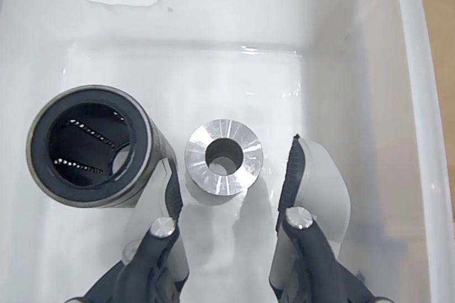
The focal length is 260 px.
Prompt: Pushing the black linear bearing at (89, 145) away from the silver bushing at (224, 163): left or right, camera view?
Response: Left

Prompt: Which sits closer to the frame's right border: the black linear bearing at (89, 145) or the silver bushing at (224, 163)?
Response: The silver bushing

